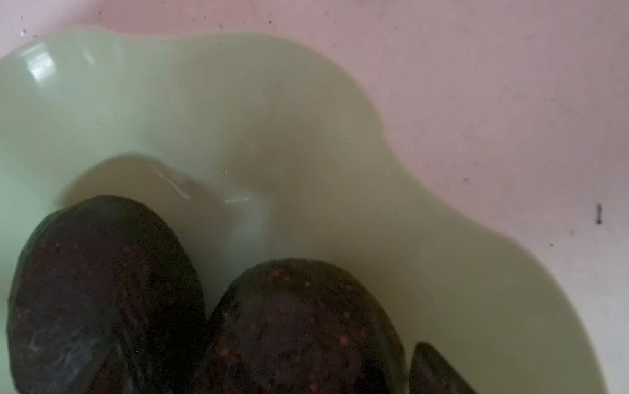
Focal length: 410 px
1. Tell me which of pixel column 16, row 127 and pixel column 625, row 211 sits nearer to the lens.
pixel column 16, row 127
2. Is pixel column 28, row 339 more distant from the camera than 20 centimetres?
No.
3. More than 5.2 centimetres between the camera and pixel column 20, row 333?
Yes.
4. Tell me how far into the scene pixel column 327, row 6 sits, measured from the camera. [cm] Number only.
15.6
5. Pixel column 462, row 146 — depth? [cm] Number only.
15.1
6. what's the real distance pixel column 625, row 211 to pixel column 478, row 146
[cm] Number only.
4.6
